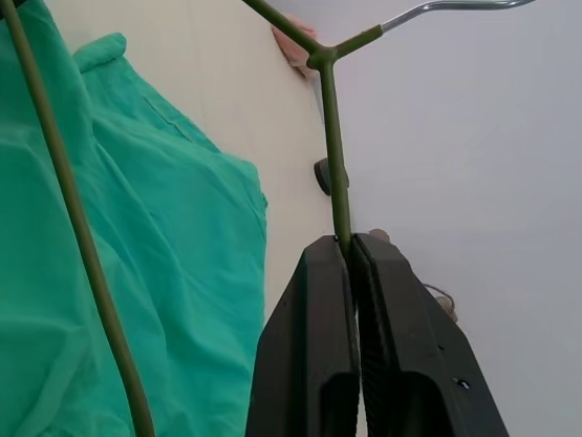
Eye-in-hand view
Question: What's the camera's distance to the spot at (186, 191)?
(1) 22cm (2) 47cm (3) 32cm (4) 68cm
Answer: (3)

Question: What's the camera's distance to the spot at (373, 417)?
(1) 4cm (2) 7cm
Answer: (2)

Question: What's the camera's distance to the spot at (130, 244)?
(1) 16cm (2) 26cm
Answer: (2)

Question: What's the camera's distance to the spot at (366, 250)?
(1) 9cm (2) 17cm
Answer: (1)

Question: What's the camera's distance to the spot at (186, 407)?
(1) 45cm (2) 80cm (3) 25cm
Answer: (3)

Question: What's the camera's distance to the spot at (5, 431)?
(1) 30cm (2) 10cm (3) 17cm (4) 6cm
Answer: (3)

